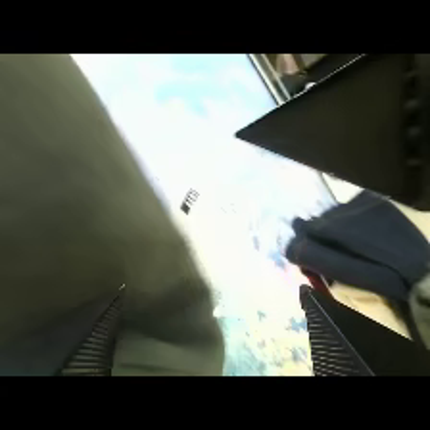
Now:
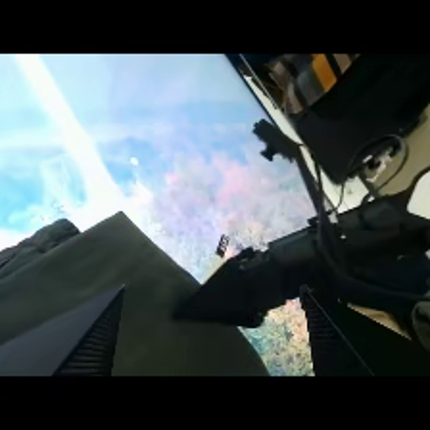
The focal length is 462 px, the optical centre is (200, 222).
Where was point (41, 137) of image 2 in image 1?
out of view
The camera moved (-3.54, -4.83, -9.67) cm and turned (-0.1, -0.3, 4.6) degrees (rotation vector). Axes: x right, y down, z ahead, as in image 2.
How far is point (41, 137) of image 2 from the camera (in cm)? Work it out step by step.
In image 1: out of view, so can't triangulate
Depth by eye ≈ 51.2 cm
